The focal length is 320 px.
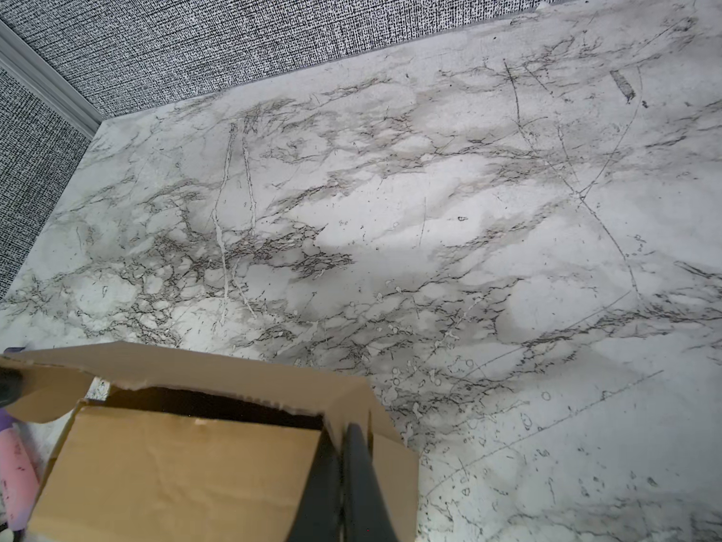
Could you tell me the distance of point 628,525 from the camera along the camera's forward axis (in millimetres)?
206

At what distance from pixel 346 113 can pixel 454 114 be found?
0.457 ft

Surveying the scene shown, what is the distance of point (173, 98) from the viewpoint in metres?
0.559

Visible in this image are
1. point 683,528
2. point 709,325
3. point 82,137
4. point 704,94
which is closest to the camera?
point 683,528

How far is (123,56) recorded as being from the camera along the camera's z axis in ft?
1.737

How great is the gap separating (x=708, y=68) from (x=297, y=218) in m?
0.419

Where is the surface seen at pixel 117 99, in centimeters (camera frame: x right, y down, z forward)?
(-48.4, -31.8, 60.1)

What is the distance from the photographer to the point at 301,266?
340 mm

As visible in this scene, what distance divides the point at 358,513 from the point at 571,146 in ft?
1.170

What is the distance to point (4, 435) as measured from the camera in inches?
12.85

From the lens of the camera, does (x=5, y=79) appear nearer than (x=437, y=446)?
No

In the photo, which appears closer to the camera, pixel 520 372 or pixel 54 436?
pixel 520 372

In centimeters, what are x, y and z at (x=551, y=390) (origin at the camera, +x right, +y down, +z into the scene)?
(13.6, 8.0, 24.2)

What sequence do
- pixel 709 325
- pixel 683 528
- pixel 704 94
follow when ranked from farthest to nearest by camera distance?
pixel 704 94
pixel 709 325
pixel 683 528

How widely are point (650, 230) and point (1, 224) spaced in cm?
87.0

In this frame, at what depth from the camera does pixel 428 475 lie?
23.9 cm

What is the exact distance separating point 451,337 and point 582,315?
0.098m

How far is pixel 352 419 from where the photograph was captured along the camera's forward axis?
0.343ft

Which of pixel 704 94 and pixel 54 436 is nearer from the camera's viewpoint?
pixel 704 94

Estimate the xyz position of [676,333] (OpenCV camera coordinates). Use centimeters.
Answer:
(21.8, 4.0, 23.7)

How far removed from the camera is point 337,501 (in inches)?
2.68

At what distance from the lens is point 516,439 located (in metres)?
0.235

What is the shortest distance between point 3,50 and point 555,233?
86.2cm
